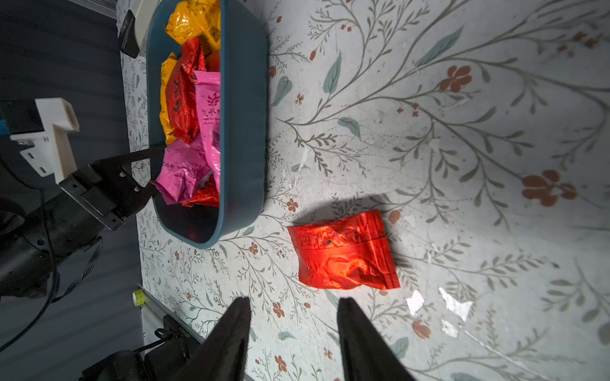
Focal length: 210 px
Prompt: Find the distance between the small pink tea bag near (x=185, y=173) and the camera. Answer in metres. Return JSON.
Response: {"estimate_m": 0.236}

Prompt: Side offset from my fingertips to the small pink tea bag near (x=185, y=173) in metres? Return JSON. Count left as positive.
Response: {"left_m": 0.124}

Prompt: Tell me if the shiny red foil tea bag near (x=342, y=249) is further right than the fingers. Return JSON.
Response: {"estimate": true}

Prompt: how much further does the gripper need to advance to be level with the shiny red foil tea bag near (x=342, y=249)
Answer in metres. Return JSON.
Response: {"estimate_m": 0.067}

